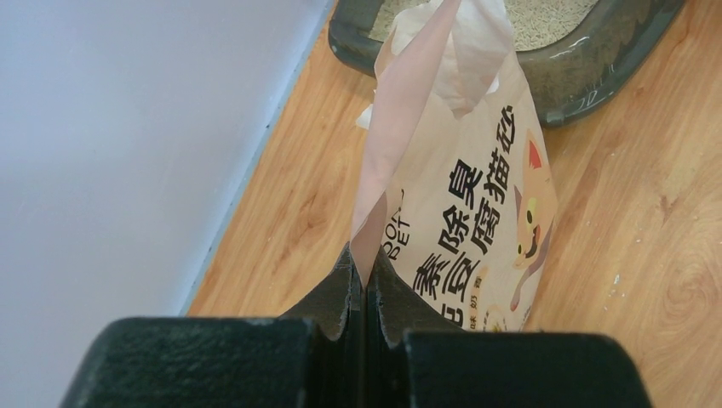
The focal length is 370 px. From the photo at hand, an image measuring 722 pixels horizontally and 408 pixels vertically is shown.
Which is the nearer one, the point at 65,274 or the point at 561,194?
the point at 561,194

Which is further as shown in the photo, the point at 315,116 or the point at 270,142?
the point at 270,142

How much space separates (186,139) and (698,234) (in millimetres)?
590

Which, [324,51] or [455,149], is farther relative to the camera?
[324,51]

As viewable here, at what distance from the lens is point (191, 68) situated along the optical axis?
1.627ft

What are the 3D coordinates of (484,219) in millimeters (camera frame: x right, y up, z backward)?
(66, -7, -206)

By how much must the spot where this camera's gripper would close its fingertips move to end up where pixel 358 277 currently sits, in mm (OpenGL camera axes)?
(-1, -3, 44)

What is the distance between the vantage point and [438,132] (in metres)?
0.162

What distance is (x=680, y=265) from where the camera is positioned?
0.299 meters

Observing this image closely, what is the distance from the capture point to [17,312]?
1.471 ft

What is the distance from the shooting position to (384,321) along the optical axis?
0.074 metres

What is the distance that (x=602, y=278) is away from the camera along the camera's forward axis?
0.324 metres

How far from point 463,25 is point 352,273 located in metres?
0.128

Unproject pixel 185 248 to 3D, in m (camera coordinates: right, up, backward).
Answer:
(-0.293, -0.066, -0.588)

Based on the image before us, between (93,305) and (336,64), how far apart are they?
0.490 meters

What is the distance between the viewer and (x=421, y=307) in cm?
8.5

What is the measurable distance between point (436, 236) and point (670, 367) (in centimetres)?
26.4

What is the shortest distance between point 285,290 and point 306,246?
6.7cm

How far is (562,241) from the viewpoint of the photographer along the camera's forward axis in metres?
0.345

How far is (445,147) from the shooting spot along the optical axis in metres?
0.168

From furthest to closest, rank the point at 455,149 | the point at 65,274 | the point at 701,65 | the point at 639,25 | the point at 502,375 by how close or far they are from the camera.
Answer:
1. the point at 65,274
2. the point at 701,65
3. the point at 639,25
4. the point at 455,149
5. the point at 502,375

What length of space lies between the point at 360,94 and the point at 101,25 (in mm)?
310

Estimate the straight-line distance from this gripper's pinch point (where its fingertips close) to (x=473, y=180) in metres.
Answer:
0.078

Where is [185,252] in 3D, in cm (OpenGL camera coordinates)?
(-29.4, -7.2, -58.9)

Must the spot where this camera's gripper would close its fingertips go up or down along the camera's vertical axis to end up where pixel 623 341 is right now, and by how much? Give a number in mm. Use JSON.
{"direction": "down", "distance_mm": 95}

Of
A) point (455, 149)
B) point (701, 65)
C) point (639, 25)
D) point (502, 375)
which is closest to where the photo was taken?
point (502, 375)

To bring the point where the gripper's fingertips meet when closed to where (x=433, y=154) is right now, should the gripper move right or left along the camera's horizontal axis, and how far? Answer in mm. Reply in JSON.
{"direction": "right", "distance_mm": 30}
